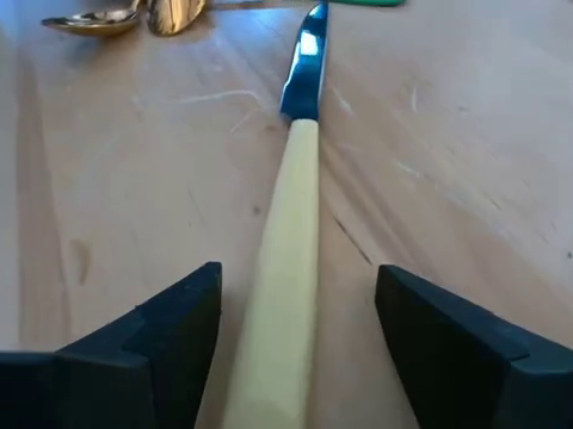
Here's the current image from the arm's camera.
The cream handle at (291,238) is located 0.015 meters from the end effector's fingertips.
